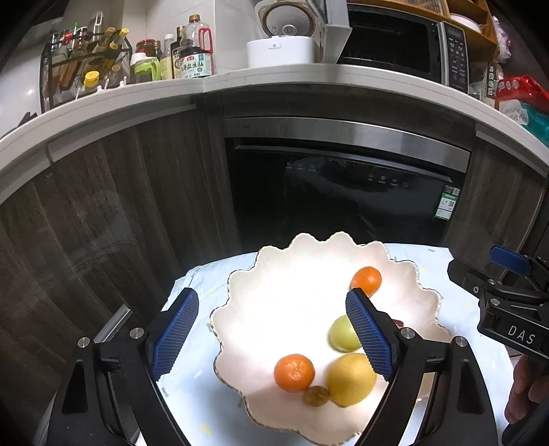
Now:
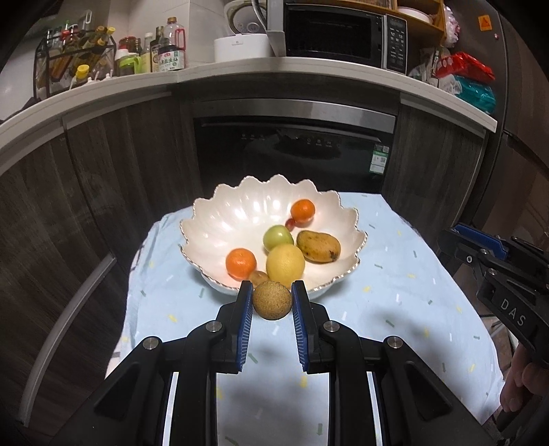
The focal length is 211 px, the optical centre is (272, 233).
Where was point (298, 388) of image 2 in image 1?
out of view
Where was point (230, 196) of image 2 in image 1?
[278, 261]
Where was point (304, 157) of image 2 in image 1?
[362, 196]
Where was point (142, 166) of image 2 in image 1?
[161, 200]
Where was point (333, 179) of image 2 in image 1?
[392, 223]
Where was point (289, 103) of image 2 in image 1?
[348, 126]
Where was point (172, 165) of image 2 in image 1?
[199, 195]
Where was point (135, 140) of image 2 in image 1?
[149, 167]
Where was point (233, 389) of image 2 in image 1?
out of view
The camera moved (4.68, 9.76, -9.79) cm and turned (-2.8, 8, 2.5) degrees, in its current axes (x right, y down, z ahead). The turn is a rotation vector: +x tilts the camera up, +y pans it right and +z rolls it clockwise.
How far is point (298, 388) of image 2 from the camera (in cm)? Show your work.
Same point in image 1: out of view, so can't triangulate
Estimated depth ≈ 18.8 cm
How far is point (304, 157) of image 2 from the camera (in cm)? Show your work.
Same point in image 1: (362, 196)
Lens distortion: too large to triangulate
Estimated depth ≈ 56.3 cm
